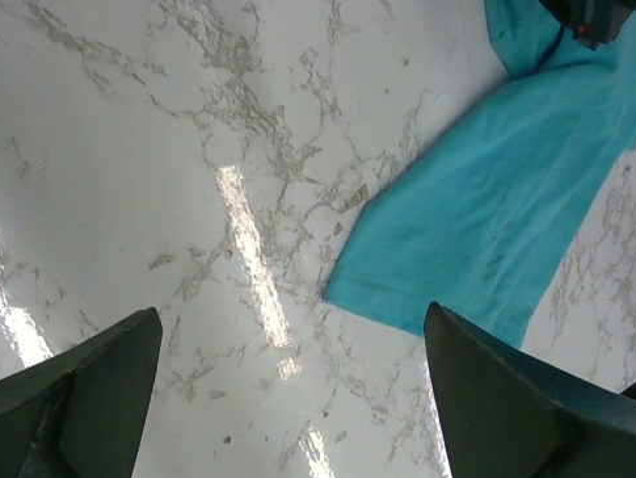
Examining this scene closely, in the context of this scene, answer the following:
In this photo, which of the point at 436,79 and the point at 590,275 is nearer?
the point at 436,79

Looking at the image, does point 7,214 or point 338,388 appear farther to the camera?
point 338,388

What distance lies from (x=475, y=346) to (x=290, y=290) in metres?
0.217

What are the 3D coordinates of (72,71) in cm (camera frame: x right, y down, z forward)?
(-11.8, -8.0, 24.3)

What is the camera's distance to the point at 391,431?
385 mm

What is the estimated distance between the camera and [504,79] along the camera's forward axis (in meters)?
0.375

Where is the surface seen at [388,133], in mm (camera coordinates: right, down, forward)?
(45, -68, 336)

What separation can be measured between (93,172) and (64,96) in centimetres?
3.8

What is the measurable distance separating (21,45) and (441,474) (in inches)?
16.36

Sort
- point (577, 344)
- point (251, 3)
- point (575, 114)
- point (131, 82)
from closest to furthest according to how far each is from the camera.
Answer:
point (131, 82) → point (251, 3) → point (575, 114) → point (577, 344)

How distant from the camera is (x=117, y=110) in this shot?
0.256 metres

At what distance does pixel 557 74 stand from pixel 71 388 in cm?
36.9

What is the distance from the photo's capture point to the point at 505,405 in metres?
0.093

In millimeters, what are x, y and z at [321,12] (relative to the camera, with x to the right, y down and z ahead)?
(2, -130, 299)

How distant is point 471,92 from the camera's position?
36.3 centimetres

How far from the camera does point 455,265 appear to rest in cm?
38.0

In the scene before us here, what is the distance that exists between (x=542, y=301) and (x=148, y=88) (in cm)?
35.4

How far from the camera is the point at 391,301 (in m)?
0.356

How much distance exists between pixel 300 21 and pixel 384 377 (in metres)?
0.243

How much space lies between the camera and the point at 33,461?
7.5 centimetres

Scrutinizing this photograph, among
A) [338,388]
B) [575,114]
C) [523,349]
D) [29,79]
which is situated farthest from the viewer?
[523,349]

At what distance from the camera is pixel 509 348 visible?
11.1cm

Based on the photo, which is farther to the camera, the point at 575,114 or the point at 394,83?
the point at 575,114
